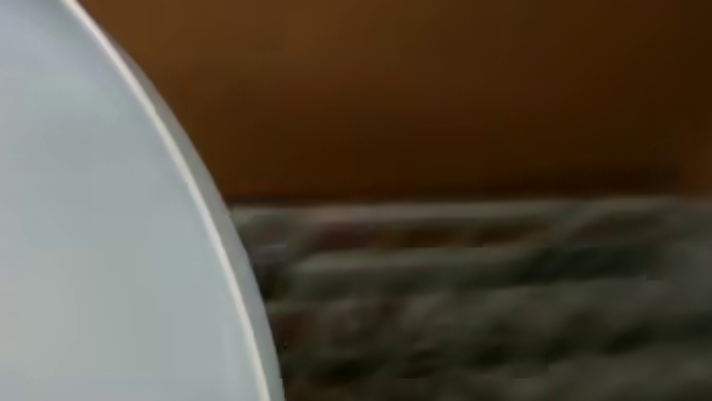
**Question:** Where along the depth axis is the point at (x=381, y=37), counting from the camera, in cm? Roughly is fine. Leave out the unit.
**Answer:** 41

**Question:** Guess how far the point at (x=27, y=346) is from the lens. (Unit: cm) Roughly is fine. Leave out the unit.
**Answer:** 12

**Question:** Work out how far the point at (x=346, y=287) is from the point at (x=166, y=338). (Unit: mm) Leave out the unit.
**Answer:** 298

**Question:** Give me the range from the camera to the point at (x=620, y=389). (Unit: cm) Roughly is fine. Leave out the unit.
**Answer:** 42

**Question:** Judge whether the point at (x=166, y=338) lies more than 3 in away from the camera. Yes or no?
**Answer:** Yes.

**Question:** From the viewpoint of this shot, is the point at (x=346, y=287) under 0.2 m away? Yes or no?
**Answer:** No.

